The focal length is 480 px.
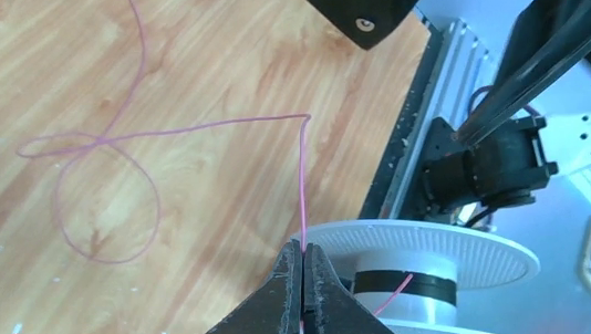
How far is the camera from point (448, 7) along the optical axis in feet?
2.46

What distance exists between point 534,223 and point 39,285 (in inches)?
25.75

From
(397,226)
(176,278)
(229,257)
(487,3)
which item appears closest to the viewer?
(397,226)

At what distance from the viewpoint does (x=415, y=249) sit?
13.57 inches

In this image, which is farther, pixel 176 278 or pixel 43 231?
pixel 176 278

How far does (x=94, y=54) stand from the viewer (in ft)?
1.29

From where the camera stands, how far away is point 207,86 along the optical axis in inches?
17.60

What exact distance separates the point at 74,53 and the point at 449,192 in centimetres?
40.4

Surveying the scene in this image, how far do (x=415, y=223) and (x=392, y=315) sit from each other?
7.8cm

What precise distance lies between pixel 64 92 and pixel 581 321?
2.506ft

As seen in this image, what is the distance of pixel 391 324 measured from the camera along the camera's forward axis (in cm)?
28.2

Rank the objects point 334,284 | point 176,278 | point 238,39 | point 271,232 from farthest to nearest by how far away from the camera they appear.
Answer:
point 238,39
point 271,232
point 176,278
point 334,284

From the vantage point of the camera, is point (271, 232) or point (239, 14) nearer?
point (271, 232)

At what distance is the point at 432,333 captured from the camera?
291mm

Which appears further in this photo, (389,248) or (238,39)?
(238,39)

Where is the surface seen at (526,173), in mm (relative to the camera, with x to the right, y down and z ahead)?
(226, 6, 462)

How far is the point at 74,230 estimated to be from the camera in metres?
0.34

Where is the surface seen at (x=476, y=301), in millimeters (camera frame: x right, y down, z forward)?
(225, 167, 577)

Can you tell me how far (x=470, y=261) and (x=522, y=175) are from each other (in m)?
0.15

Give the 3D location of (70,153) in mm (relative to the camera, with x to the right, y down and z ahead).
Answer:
(-167, -10, 359)

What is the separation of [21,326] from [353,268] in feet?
0.80

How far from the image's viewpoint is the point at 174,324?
364 mm

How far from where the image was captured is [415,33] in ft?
2.20
